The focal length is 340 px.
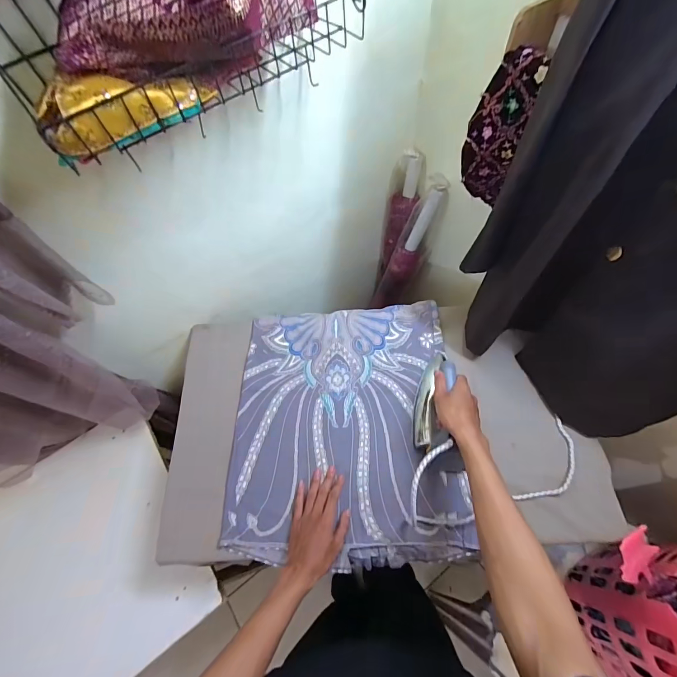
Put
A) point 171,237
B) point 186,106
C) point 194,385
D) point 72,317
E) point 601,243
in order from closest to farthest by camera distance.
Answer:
point 186,106 → point 601,243 → point 72,317 → point 171,237 → point 194,385

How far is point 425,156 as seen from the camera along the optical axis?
80.8 centimetres

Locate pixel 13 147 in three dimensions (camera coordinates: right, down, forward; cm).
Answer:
(-38.8, -22.9, 40.8)

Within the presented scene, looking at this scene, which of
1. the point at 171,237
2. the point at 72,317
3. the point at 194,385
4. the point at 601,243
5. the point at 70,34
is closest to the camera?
the point at 70,34

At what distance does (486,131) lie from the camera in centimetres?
52.5

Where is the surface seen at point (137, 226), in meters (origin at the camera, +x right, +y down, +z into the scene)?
(-0.334, -0.186, 0.567)

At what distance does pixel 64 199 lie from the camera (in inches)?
18.51

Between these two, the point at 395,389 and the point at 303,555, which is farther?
the point at 395,389

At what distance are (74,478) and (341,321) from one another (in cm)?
72.0

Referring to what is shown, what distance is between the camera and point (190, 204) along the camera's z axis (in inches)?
24.12

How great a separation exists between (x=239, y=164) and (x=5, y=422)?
643mm

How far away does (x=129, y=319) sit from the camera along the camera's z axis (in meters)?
0.71

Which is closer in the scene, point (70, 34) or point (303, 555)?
point (70, 34)

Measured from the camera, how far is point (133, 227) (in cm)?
56.3

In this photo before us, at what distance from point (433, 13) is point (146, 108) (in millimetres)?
558

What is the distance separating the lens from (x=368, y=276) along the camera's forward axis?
1.11m

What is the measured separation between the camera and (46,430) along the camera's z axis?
71.8cm

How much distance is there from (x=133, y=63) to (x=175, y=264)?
368mm

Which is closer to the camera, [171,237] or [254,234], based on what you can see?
[171,237]

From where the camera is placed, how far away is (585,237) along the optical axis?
0.50 metres

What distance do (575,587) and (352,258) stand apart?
38.17 inches

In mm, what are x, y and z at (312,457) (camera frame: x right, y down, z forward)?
(-48, 221, 638)

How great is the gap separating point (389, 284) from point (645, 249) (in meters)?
0.64
